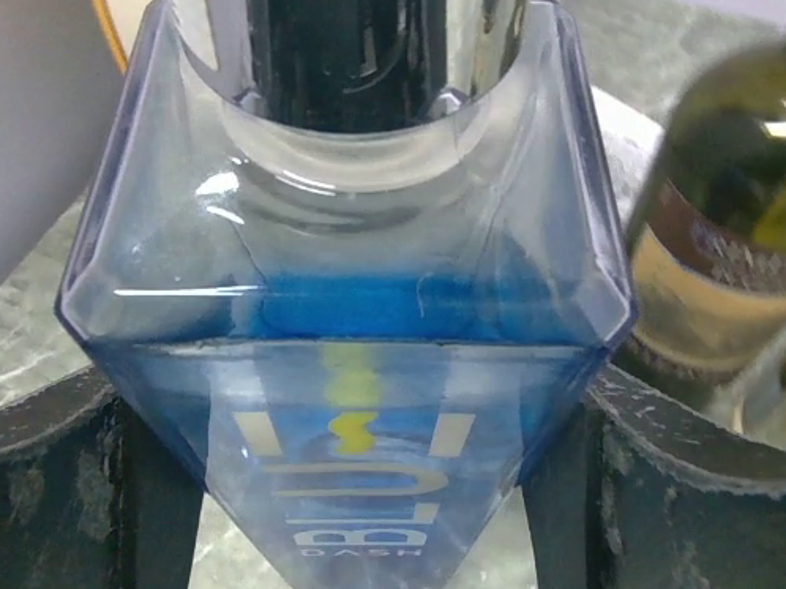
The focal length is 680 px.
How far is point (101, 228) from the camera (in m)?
0.07
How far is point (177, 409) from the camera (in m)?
0.08
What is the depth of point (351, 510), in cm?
11.9
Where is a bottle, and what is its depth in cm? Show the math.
Pixel: (349, 305)
Endpoints: (79, 229), (619, 229)
Size in pixels = 619 - 79 = 540 px
Actual size ≈ 5.9 cm
Depth = focal length * actual size / size in pixels = 680 * 5.9 / 540 = 7.4 cm
